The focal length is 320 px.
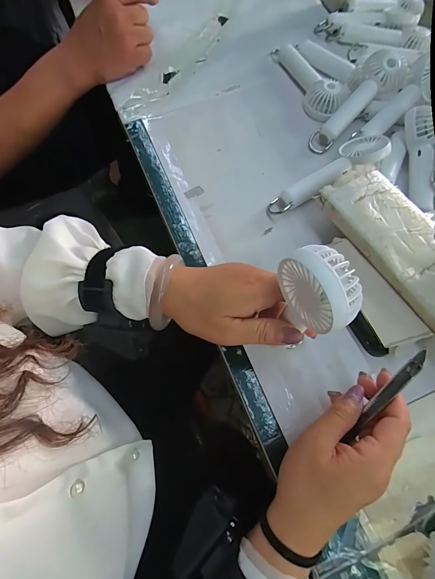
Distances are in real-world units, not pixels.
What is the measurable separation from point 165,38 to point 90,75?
14.9 cm

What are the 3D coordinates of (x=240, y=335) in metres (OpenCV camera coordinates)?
(0.018, 0.037, 0.249)

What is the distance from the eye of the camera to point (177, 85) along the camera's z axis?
1.536 ft

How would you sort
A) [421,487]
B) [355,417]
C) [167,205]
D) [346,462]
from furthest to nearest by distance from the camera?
[167,205], [421,487], [355,417], [346,462]

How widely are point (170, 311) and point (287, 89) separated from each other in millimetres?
404

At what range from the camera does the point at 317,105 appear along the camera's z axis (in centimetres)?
43.6

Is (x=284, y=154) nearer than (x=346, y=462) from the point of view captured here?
No

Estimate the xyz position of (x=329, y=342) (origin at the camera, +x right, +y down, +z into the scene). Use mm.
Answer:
(112, 53, 315)

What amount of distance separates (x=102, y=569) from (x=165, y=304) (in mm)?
173

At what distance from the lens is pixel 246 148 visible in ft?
1.376

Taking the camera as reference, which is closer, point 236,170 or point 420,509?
point 420,509

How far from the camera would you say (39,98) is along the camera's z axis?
17.15 inches

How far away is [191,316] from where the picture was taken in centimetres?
25.9

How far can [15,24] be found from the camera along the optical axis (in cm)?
68.0

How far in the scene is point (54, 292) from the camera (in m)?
0.278

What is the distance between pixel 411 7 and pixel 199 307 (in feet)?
2.158

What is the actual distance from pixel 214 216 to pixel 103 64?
27.2 cm

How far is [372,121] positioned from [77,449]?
0.484 metres

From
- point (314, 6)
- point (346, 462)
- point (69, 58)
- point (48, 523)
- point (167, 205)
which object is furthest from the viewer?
point (314, 6)

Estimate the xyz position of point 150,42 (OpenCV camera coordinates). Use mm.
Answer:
(-98, -361, 460)

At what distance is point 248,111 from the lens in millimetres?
453

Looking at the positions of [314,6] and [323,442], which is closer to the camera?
[323,442]

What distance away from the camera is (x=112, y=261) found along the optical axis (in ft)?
0.898
